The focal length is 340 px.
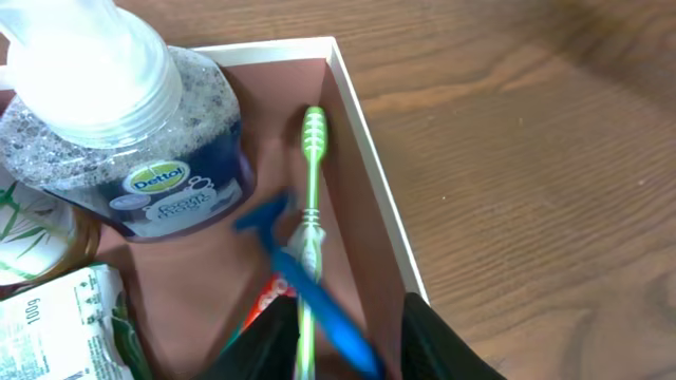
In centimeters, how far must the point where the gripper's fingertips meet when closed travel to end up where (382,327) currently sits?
8.9

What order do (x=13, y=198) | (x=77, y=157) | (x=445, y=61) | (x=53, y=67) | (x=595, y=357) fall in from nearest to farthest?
(x=53, y=67) → (x=77, y=157) → (x=13, y=198) → (x=595, y=357) → (x=445, y=61)

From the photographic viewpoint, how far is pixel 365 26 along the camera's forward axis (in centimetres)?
29.0

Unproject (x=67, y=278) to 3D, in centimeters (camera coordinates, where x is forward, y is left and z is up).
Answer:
(15.9, 12.9, -4.1)

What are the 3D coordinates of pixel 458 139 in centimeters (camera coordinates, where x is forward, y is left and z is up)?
(26.6, -9.1, 4.0)

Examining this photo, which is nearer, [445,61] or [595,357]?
[595,357]

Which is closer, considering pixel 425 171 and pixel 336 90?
pixel 336 90

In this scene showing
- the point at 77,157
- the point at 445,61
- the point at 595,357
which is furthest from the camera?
the point at 445,61

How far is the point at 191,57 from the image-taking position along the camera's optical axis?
0.13 metres

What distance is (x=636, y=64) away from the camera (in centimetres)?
33.4

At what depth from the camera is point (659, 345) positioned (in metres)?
0.24

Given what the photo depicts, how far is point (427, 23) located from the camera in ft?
1.00

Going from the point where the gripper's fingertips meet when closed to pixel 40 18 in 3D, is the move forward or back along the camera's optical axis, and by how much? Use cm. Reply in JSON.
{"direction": "back", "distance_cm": 1.7}

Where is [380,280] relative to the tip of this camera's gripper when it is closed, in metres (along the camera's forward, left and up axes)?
(0.065, -0.019, -0.008)

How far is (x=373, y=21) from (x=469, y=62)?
0.297ft

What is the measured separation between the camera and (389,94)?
0.27 m

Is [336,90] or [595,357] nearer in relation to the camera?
[336,90]

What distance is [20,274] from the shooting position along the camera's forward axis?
15.0 centimetres

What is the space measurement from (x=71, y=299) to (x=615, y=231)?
0.35 meters

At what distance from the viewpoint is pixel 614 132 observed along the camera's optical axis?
0.30 meters

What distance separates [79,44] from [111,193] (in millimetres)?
58

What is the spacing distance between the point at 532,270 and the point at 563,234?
0.135ft

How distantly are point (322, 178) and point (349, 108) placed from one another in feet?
0.28

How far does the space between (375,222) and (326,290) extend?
77 millimetres

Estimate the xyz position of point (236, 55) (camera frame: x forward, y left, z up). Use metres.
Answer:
(0.155, 0.048, 0.062)

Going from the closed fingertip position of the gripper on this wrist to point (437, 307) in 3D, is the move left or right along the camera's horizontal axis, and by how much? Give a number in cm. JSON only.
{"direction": "right", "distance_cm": 6.2}

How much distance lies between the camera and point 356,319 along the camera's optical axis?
20.3 centimetres
